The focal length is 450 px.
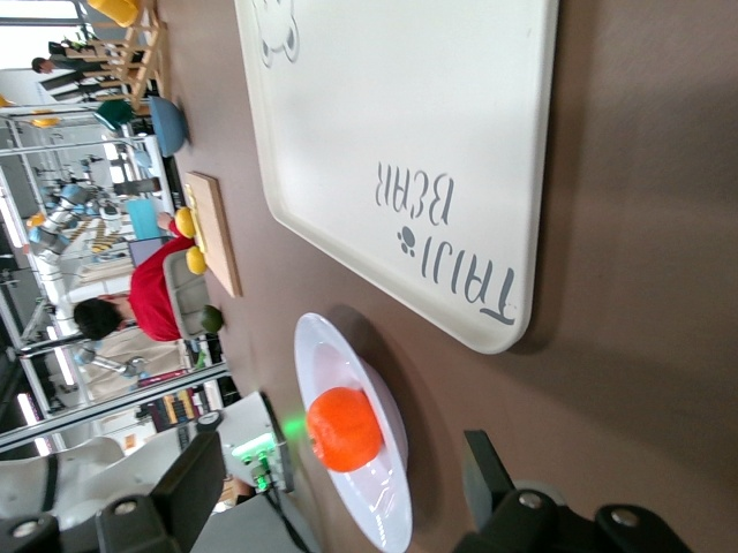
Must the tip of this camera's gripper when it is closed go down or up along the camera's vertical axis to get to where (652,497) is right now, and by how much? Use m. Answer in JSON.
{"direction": "down", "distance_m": 0.028}

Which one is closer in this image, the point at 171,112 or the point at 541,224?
the point at 541,224

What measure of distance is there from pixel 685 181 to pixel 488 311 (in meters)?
0.113

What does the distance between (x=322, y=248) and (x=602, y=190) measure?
0.850ft

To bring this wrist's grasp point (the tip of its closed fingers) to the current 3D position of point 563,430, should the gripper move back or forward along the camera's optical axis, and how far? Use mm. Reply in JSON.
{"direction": "forward", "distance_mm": 48}

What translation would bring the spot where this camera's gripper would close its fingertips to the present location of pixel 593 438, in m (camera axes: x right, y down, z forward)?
(0.109, 0.011, 0.033)

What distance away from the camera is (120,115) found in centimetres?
108.3

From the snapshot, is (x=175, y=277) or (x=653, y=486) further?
(x=175, y=277)

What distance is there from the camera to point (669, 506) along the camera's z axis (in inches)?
6.74

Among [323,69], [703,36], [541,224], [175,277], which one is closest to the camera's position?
[703,36]

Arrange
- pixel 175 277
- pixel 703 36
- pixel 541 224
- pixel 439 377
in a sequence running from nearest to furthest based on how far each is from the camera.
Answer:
pixel 703 36
pixel 541 224
pixel 439 377
pixel 175 277

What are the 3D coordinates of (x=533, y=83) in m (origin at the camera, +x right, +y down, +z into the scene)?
(0.062, -0.075, 0.171)

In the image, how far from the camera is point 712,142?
5.11 inches

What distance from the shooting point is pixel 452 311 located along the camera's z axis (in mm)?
260

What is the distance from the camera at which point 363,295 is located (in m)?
0.376

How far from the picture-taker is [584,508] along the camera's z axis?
0.695 ft

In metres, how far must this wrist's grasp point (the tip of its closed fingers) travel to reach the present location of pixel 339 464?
0.242

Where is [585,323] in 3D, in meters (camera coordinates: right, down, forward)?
(0.089, 0.019, 0.185)

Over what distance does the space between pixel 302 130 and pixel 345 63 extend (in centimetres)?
10.5

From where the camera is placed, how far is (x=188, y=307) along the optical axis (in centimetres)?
201.1

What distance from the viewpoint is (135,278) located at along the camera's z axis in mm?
1943

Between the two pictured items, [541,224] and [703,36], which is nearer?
[703,36]

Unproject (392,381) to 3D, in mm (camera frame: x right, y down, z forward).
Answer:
(17, 85, 368)

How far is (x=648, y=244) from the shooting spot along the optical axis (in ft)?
0.504

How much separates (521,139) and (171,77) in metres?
1.071

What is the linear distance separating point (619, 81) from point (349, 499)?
43.2 centimetres

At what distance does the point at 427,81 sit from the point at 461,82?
0.028m
